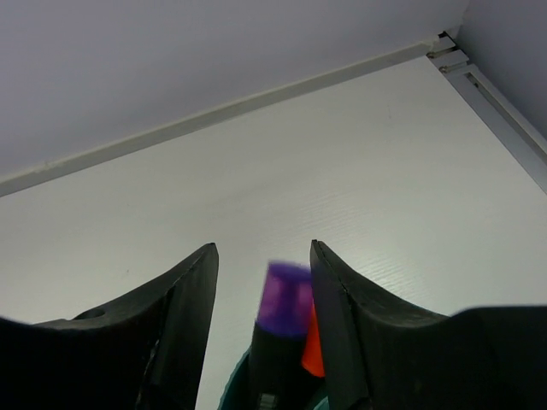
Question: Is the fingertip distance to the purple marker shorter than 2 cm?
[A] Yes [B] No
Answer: B

